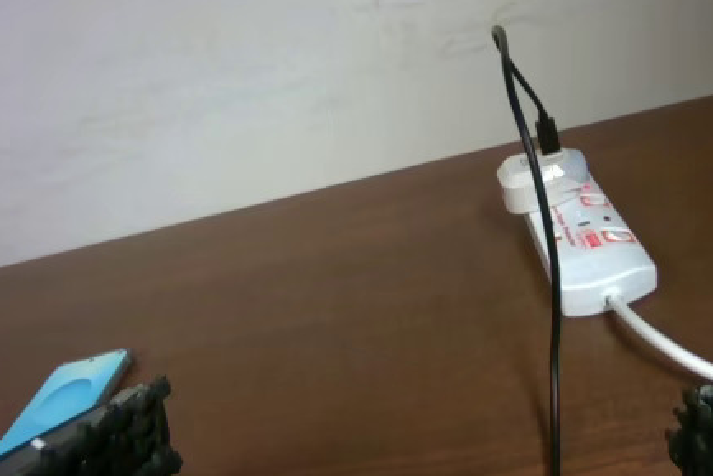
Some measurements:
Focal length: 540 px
For this image, determine the depth of the white adapter @ [605, 261]. Measure in centimeters.
34.7
How far forward along the approach axis does the phone sit relative to the gripper's fingertips? Measure in centimeters.
24.5
hmm, the white adapter @ [605, 261]... left of my hand or right?
right
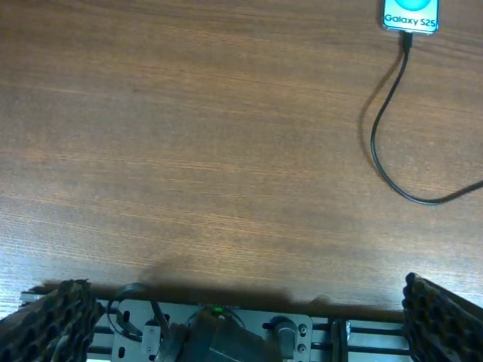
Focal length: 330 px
For this image, determine the depth of the phone. Measure in centimeters.
40.2
hmm, the phone... left of my hand or right?
right
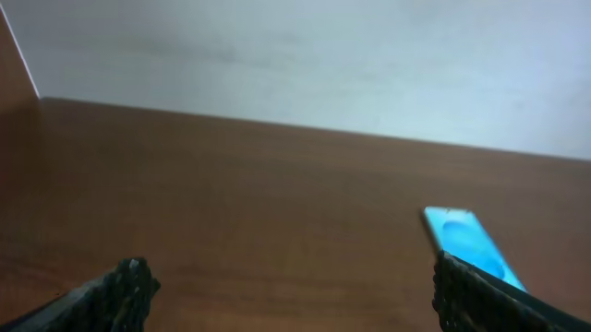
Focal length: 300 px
For this image, determine the depth of the phone. Measure in centimeters.
36.8
hmm, the phone... left of my hand or right?
right
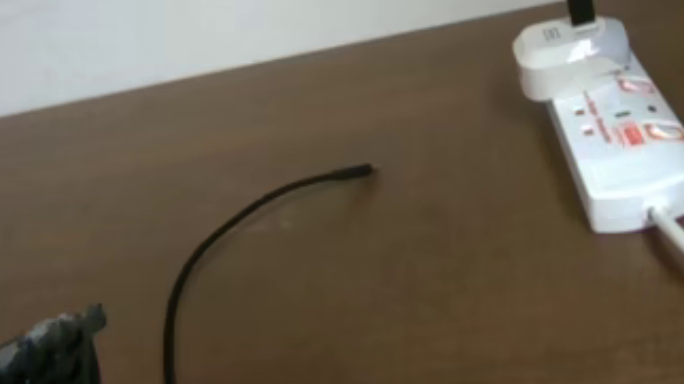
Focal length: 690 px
For this image, determine the depth of the white adapter @ [638, 166]. Measure in centimeters.
34.7
hmm, the white adapter @ [638, 166]... left of my hand or right?
right
